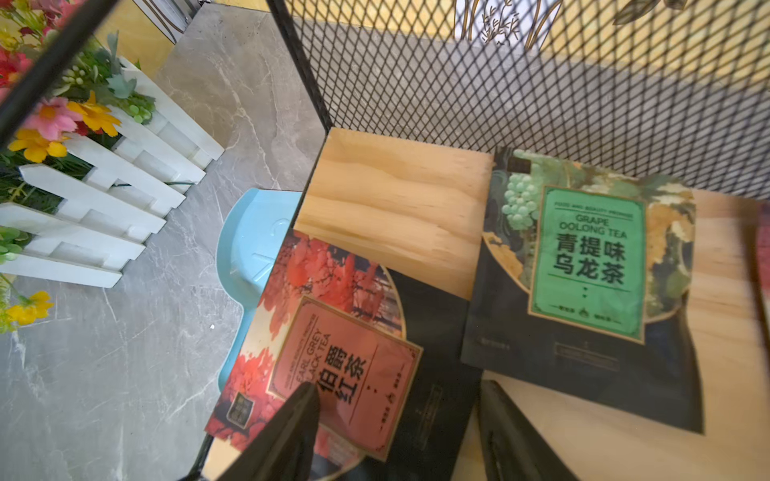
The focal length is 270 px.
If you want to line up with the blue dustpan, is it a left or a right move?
left
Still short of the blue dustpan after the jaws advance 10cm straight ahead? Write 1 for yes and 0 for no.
1
